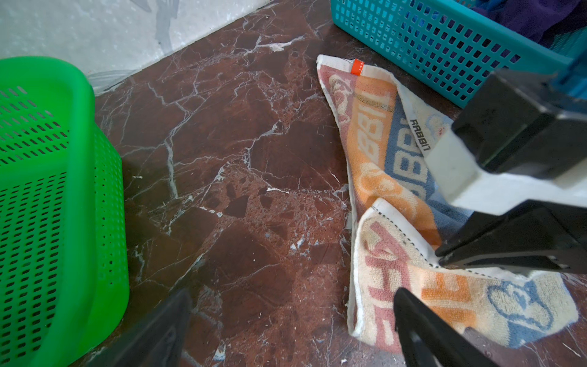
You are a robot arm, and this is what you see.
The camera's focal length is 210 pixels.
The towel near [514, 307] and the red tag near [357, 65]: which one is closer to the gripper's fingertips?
the towel
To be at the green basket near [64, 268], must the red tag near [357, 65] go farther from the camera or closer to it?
closer
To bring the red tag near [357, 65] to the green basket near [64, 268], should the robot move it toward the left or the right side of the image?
left
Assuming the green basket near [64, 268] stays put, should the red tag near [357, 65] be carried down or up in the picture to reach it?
down
